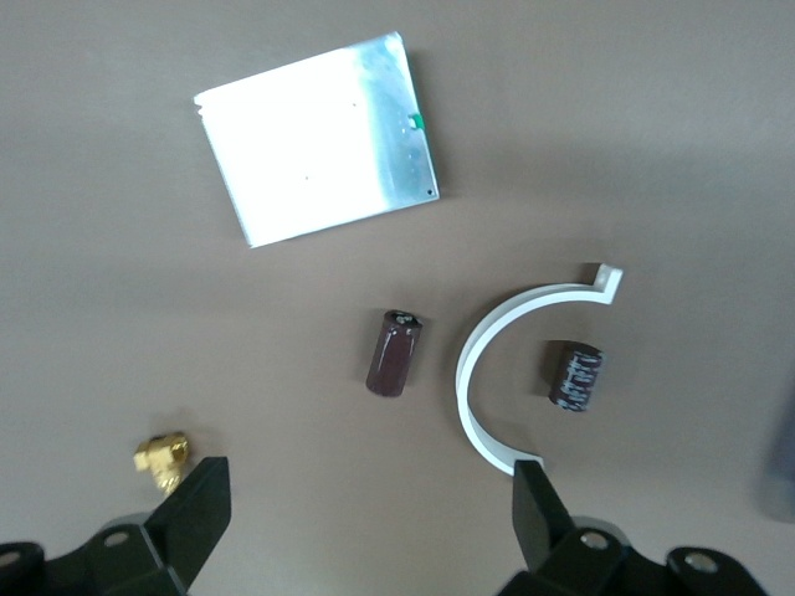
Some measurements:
1. What is the longest dimension of the dark maroon capacitor at pixel 401,328?
~6.6 centimetres.
2. What's the minimum gripper opening that fits around the dark maroon capacitor at pixel 401,328?
~2.7 centimetres.
3. How much distance separates the camera from the dark maroon capacitor at pixel 401,328?
~35.2 centimetres.
